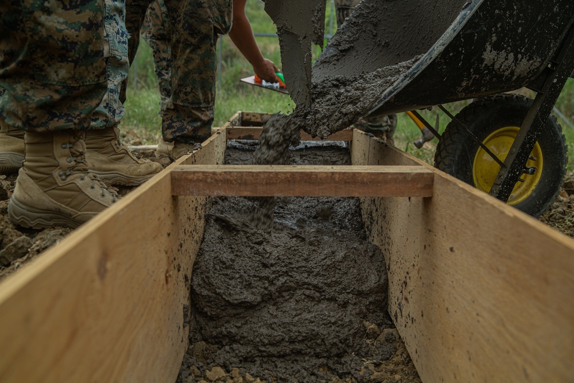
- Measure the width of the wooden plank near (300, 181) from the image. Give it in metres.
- 0.05m
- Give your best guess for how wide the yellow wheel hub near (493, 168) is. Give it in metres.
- 0.20m
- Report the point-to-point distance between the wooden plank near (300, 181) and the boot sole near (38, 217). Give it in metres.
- 0.58m
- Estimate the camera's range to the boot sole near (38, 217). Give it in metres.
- 1.24m
